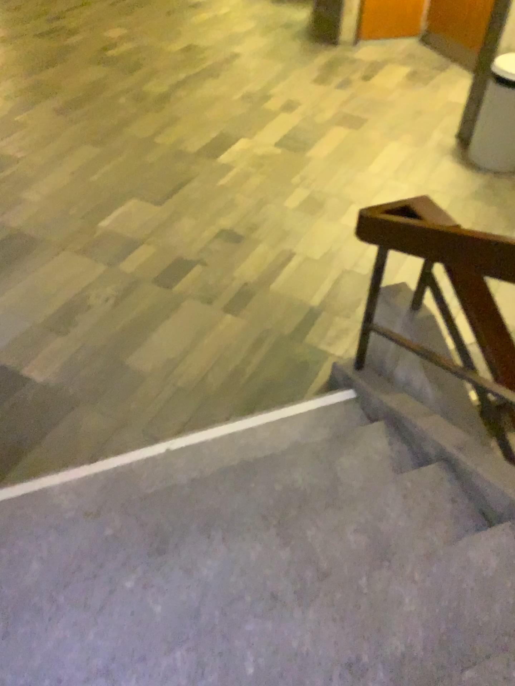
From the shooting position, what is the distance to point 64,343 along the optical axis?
3.04 m

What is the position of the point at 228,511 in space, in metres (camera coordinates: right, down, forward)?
(-0.10, 0.63, 2.02)

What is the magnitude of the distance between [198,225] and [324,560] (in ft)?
8.68

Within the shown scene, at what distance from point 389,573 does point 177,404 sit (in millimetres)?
1419

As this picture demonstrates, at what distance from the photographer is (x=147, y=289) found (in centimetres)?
338

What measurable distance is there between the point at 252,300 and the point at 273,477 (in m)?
1.40

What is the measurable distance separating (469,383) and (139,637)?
128 centimetres

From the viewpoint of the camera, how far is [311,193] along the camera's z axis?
4207mm

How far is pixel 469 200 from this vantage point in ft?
13.5

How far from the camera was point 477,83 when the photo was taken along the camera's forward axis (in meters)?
4.28

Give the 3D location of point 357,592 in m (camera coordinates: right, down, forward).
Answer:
(0.28, 0.71, 1.57)

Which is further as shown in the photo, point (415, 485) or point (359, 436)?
point (359, 436)

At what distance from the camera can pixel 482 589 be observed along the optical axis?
1548mm

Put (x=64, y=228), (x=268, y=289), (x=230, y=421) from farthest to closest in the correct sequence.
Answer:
(x=64, y=228)
(x=268, y=289)
(x=230, y=421)

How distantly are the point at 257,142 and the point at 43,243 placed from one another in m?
2.04

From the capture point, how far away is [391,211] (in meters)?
2.24

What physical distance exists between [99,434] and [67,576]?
2.91ft

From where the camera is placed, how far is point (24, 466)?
248 centimetres

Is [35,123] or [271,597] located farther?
[35,123]

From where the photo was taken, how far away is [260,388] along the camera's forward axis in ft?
9.29

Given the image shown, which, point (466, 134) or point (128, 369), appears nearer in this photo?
point (128, 369)

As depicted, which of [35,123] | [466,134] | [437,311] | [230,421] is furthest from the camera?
[35,123]

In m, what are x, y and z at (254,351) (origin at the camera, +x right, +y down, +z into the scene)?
(-0.01, 0.08, 3.03)
